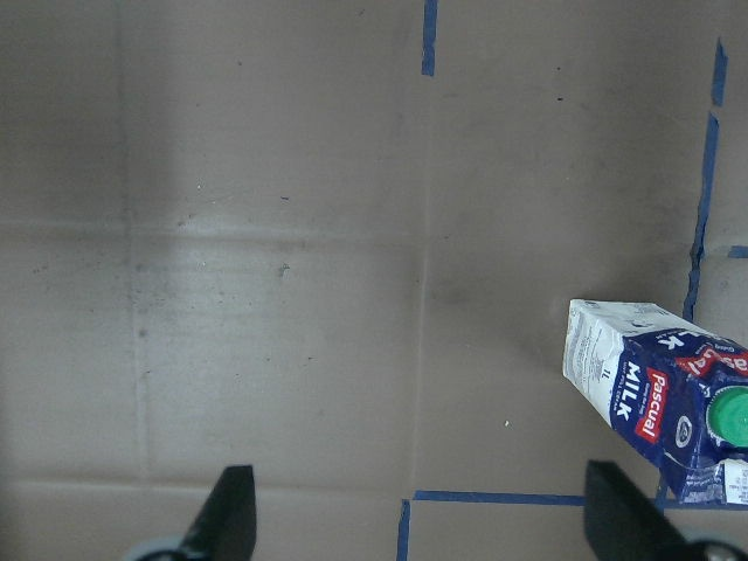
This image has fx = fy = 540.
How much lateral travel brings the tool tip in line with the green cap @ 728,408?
Estimate: 6.8 inches to the right.
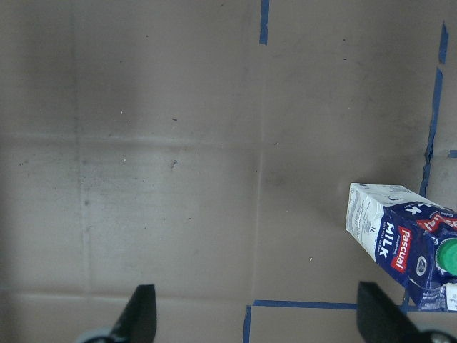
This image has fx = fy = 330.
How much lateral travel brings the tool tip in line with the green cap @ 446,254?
Estimate: 6.8 inches to the right.
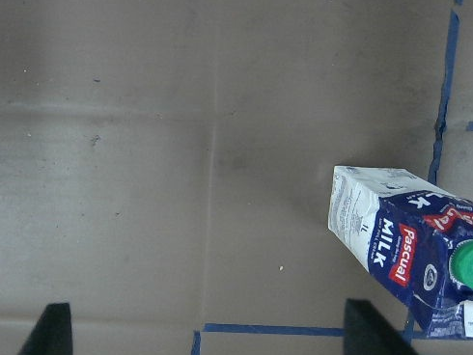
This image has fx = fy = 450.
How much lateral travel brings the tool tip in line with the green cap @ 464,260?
Estimate: 6.8 inches to the right.
